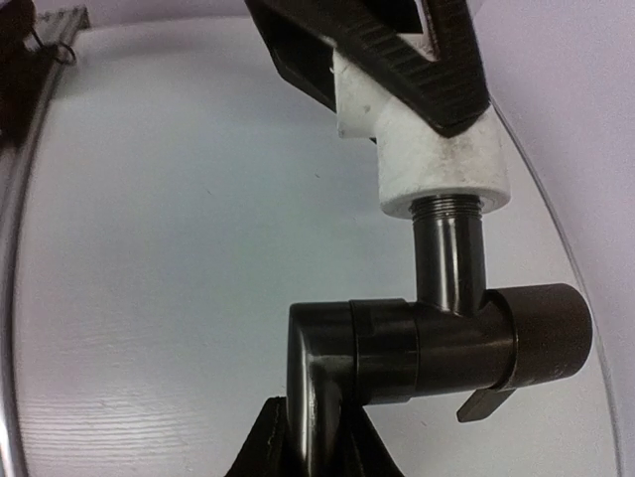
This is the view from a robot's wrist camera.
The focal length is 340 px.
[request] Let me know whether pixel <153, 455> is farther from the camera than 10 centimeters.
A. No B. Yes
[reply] B.
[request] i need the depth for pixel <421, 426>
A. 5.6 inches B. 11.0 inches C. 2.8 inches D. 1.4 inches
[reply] B.
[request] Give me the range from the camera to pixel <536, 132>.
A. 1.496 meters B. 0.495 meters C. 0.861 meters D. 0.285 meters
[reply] B.
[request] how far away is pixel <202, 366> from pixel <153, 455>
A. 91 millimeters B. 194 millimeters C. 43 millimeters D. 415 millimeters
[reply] A.
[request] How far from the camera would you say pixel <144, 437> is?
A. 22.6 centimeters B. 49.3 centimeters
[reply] A.
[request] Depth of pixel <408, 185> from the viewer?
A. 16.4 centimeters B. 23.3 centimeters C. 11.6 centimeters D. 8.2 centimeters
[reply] D.
